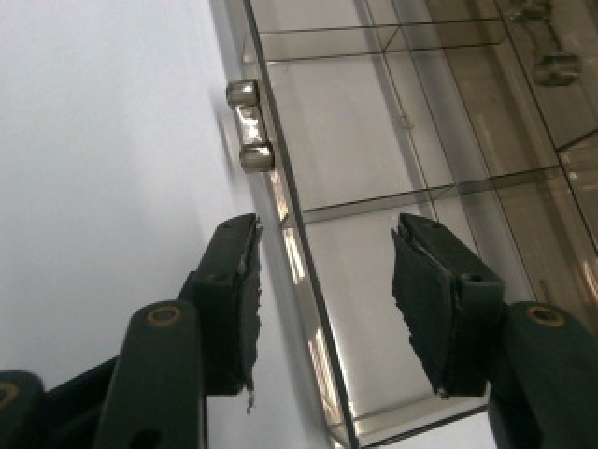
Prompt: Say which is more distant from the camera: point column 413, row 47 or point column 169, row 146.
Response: point column 413, row 47

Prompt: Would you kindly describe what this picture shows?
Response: A black robot gripper is held over a see-through box with divided compartments and shiny metal fittings, resting on a white surface.

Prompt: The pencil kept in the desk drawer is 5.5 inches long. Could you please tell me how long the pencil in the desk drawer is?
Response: 5.5 inches

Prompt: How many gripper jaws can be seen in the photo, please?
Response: There are two gripper jaws.

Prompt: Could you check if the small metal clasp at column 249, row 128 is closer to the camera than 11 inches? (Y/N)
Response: Y

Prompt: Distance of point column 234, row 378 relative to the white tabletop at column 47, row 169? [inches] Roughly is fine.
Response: approx. 4 inches

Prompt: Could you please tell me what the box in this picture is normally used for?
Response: Storing and organizing small items

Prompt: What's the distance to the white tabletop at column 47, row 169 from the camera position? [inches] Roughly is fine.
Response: approx. 6 inches

